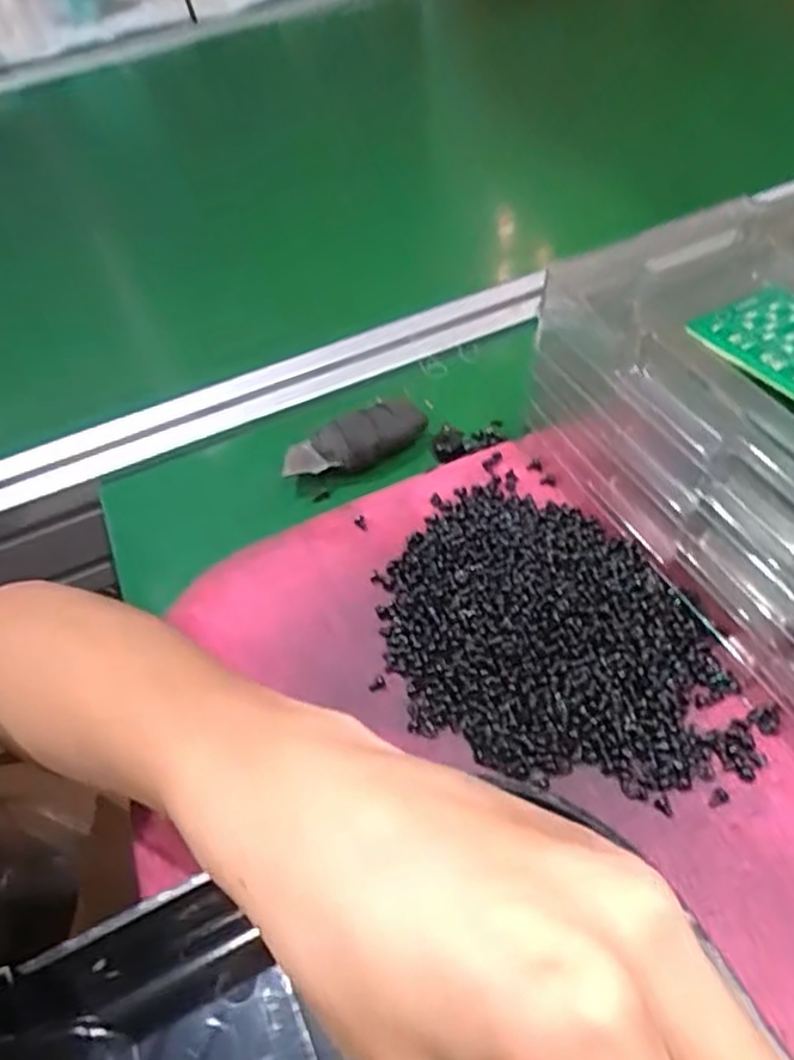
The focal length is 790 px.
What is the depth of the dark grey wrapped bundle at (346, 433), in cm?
38.8
